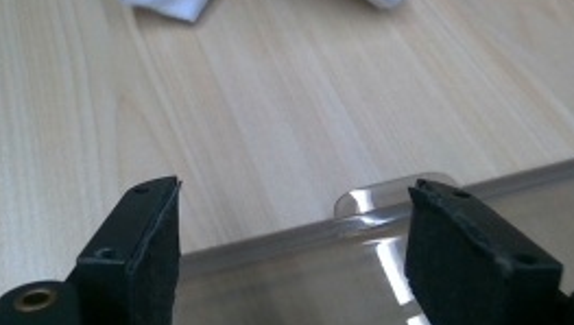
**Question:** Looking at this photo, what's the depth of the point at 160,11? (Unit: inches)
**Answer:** 7.8

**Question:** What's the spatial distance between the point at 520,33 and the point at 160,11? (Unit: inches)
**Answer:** 6.1

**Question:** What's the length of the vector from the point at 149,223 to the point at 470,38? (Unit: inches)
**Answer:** 6.9

